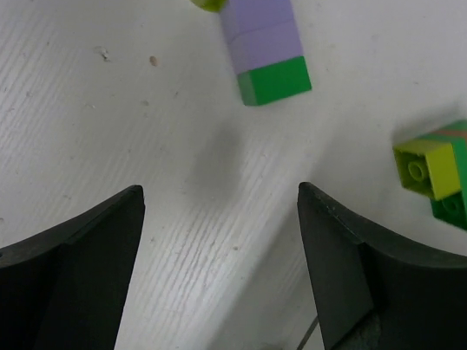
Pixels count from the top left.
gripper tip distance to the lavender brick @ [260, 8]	10cm.
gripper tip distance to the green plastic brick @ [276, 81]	7cm.
